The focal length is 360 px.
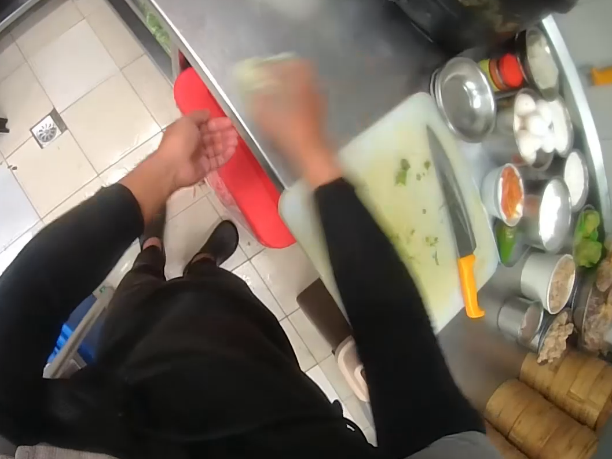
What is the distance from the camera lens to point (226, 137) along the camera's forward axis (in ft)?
1.675

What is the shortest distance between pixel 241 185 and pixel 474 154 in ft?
1.705

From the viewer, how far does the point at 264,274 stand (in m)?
1.418

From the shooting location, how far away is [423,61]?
0.642 m

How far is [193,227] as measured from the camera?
4.227ft

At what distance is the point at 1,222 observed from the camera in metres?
1.030

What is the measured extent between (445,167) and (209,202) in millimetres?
934

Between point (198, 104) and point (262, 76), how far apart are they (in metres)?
0.336

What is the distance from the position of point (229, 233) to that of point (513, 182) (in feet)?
3.163

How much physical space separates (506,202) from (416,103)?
268 millimetres

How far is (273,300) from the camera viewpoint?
57.22 inches

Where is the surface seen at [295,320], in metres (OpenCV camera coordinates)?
(-0.033, 0.383, 1.491)

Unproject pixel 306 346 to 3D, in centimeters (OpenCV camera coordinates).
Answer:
(1.9, 51.5, 153.4)

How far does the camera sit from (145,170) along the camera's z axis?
0.389 meters

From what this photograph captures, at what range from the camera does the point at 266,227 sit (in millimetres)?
818

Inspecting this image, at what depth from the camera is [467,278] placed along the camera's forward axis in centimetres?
63.8

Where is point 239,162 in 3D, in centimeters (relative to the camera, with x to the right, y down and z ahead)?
(-13.8, -14.2, 74.2)
